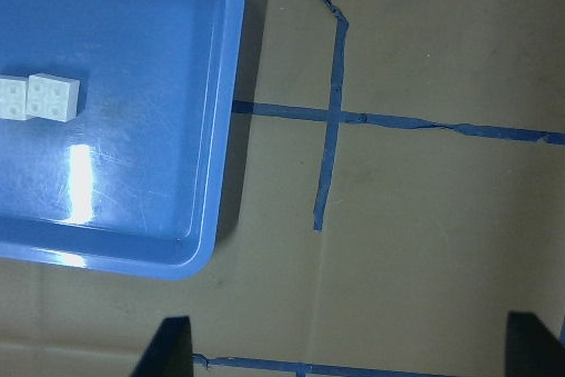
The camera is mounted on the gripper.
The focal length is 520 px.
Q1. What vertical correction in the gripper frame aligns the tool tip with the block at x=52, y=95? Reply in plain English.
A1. The gripper should go 2.5 in up.

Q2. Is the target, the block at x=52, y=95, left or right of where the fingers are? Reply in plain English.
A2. From what I can see, left.

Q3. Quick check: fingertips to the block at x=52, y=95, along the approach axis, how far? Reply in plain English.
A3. Still 10.0 in.

